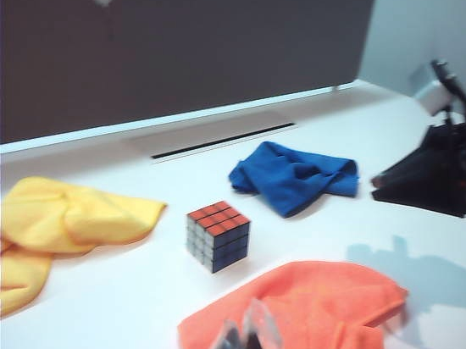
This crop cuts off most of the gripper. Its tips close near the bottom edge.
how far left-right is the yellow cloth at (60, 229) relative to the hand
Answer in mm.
left by 247 mm
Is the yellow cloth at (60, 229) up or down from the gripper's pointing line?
down
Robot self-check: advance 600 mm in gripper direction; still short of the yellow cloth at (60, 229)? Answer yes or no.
no
